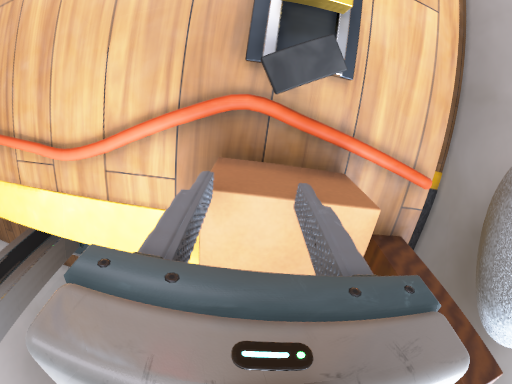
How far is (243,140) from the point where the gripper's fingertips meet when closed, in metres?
0.13

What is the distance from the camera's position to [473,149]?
86.7 centimetres

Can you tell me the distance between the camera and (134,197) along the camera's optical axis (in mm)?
351

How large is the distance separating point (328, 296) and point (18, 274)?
40.28 inches

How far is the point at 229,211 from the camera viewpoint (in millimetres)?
228

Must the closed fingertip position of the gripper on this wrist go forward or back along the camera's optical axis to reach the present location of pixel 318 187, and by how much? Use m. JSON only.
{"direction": "forward", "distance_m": 0.056}

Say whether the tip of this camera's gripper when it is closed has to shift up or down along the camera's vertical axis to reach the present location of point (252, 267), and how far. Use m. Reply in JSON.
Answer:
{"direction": "down", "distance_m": 0.082}

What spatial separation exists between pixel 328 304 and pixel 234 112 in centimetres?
28.1

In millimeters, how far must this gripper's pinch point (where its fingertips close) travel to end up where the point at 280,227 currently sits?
51

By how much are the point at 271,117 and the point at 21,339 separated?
5.347 ft

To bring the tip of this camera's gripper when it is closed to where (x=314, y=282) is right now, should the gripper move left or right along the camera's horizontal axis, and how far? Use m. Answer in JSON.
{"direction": "right", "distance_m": 0.020}

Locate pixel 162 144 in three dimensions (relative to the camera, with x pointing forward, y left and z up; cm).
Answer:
(32.1, 13.0, 6.6)

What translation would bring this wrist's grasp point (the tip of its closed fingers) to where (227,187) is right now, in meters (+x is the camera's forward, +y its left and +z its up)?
(0.021, 0.026, 0.003)

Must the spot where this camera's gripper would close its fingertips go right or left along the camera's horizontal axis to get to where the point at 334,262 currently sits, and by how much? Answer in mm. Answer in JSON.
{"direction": "right", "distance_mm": 38}

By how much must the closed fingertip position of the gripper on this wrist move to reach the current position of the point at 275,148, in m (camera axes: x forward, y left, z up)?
(0.117, -0.027, 0.057)

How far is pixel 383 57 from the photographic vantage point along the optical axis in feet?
0.90

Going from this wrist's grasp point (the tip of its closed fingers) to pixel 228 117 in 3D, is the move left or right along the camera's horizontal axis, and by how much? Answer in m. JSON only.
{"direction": "left", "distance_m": 0.035}

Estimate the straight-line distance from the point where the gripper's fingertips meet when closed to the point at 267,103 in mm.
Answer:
132

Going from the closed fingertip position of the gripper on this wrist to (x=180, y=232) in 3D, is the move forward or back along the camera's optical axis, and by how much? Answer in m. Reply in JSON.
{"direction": "back", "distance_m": 0.096}

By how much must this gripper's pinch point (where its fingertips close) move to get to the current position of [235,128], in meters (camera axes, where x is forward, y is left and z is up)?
(0.106, 0.026, 0.082)
